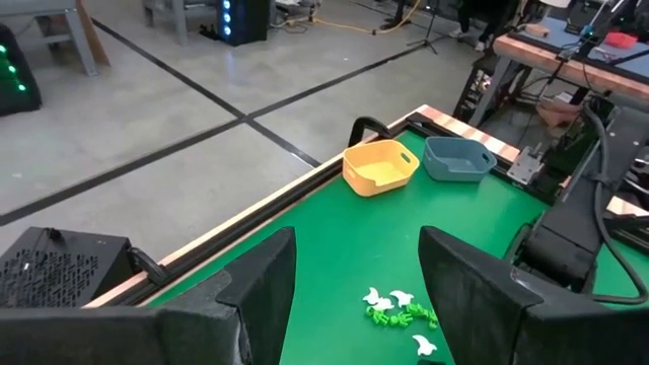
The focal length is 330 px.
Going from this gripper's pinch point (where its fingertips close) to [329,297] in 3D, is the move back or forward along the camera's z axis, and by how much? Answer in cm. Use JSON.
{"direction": "forward", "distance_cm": 40.0}

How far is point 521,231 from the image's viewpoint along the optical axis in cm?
38.3

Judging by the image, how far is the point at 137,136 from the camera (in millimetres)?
2171

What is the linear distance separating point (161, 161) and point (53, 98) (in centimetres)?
109.1

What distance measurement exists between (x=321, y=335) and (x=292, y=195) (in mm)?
275

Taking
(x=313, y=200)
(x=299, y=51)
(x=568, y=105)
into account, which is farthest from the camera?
(x=299, y=51)

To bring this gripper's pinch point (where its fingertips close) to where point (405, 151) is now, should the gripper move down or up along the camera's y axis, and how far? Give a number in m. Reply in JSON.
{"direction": "up", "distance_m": 0.099}

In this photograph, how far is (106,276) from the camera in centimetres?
79.3

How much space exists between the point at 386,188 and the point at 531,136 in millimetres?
2714

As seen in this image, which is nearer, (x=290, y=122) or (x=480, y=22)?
(x=290, y=122)

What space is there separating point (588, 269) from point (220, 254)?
0.489 m

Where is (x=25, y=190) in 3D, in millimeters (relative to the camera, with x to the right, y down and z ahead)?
(-1581, 20, 1706)

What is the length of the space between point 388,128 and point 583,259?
0.618 m

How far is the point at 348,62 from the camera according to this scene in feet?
12.072

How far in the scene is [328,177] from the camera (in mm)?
719

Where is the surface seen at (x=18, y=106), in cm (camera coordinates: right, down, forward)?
(-203.9, -52.3, 215.1)

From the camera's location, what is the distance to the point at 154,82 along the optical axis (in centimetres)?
271.1

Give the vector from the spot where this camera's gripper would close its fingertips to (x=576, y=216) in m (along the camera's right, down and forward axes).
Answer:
(0.273, 0.015, 0.261)

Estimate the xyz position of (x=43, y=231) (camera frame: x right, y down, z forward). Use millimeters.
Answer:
(-731, 117, 835)

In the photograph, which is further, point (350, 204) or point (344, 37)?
point (344, 37)

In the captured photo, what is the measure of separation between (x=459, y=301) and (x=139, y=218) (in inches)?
74.77

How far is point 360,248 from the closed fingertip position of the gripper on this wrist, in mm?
492

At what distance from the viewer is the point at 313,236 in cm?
59.5

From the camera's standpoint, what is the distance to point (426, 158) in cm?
78.9

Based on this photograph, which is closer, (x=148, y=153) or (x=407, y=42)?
(x=148, y=153)

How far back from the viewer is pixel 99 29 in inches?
129.84

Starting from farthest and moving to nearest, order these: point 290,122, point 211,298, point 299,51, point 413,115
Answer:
1. point 299,51
2. point 290,122
3. point 413,115
4. point 211,298
